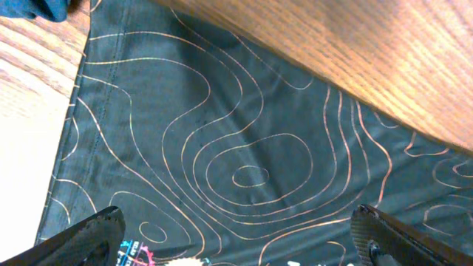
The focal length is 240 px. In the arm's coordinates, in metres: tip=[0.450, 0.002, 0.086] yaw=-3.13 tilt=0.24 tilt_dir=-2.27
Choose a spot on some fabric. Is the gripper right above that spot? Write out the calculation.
Fabric: pixel (237, 155)
Going straight down, the gripper lands at: (217, 143)
Error right in the image ≈ 0.016 m
Error up in the image ≈ -0.011 m
Image right, in the arm's axes = (cos(yaw), sin(yaw)) = (cos(-3.13), sin(-3.13)) = (-1.000, -0.012)
Image up, in the arm's axes = (-sin(yaw), cos(yaw)) = (0.012, -1.000)
Move = error right * image right + error up * image up = 0.016 * (-1.000, -0.012) + (-0.011) * (0.012, -1.000) = (-0.016, 0.011) m
Target = tip + move = (0.450, 0.002) + (-0.016, 0.011) = (0.434, 0.013) m
Distance to move = sqrt((-0.016)^2 + 0.011^2) = 0.019 m
Lined up (within 0.02 m)? 0.019 < 0.02, so yes
